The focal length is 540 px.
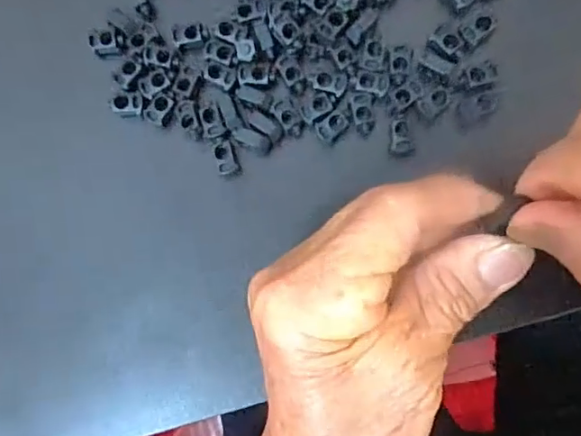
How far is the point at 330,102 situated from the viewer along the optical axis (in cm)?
22.1

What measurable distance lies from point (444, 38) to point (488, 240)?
9.6 cm

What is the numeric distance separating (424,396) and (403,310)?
0.025 m

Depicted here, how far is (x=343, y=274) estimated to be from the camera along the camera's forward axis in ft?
0.474

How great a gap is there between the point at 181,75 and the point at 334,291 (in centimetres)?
13.1

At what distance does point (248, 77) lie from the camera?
22.6 cm

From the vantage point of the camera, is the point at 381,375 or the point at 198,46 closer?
the point at 381,375

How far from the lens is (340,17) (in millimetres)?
219

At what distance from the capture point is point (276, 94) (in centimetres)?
22.6

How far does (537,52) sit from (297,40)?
10.2cm

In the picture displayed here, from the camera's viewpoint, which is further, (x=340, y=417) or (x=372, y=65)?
(x=372, y=65)

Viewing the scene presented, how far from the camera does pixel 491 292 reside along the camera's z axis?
0.548ft

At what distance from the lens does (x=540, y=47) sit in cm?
22.7

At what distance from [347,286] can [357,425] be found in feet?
0.127

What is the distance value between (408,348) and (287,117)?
114 mm

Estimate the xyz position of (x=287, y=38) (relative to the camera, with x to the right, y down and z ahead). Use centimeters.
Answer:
(-0.1, -7.3, 21.8)

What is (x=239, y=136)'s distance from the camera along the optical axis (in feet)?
0.726

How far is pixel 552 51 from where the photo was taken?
22.6cm

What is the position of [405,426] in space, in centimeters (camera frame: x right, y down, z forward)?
(3.2, 5.8, 14.9)

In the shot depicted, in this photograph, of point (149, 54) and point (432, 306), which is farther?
point (149, 54)

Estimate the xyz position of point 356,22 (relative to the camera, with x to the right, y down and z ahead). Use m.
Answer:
(0.027, -0.080, 0.220)
